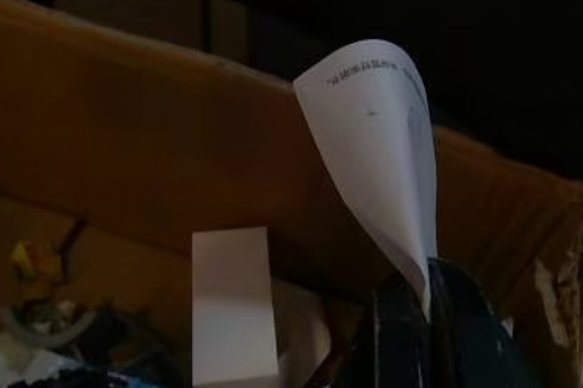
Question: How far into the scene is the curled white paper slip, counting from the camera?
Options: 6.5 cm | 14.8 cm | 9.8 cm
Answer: 9.8 cm

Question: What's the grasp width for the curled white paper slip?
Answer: 1.6 cm

